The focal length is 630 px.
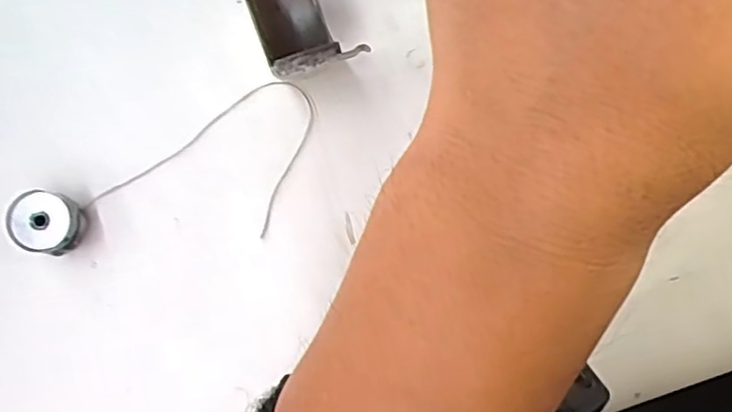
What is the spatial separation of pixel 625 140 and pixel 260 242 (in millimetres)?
160

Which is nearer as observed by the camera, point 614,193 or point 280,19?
point 614,193

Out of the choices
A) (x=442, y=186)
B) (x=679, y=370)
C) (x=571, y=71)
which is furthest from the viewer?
(x=679, y=370)

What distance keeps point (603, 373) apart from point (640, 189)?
0.465ft

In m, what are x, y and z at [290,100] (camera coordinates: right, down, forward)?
(-0.030, -0.042, 0.250)

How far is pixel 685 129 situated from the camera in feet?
0.354

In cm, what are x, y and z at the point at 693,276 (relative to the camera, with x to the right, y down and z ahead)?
(12.9, 2.8, 24.1)

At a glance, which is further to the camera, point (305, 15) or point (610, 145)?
point (305, 15)

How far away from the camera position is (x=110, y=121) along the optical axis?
263 mm

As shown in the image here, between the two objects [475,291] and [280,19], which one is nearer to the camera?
[475,291]

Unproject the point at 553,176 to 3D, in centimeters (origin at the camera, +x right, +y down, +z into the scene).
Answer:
(3.5, -0.6, 11.6)

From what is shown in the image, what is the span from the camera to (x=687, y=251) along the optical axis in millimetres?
243

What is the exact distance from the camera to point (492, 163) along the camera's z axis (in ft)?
0.405

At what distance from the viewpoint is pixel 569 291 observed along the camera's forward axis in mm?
121

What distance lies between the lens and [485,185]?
0.124 m

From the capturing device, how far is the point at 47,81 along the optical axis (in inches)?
10.85

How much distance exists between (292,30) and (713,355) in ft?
0.687

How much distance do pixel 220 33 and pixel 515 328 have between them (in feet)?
0.652

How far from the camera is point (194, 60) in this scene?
266mm

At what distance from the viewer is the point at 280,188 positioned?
0.804ft

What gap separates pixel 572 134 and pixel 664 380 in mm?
167

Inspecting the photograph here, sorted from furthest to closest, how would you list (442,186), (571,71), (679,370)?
(679,370) > (442,186) > (571,71)
